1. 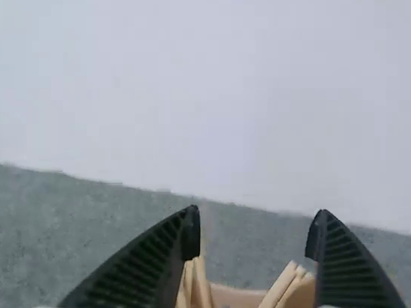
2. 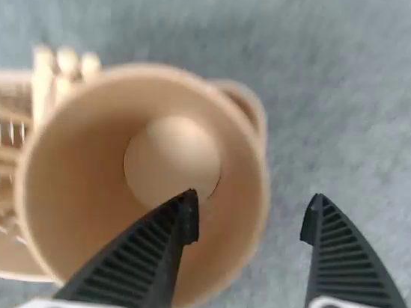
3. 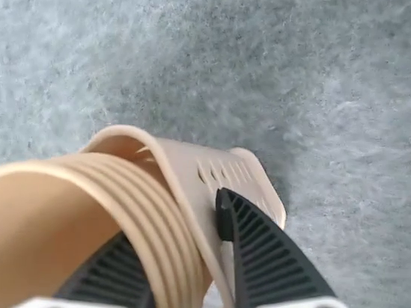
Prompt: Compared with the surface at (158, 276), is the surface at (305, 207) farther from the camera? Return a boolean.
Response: true

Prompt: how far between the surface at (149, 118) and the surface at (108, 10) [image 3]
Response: They're about 3.8 inches apart.

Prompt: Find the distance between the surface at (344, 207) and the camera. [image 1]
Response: 21.1 inches.

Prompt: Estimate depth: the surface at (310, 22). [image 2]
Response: I'd estimate 11.7 inches.

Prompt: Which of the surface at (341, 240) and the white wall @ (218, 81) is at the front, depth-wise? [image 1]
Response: The surface at (341, 240) is nearer the lens.

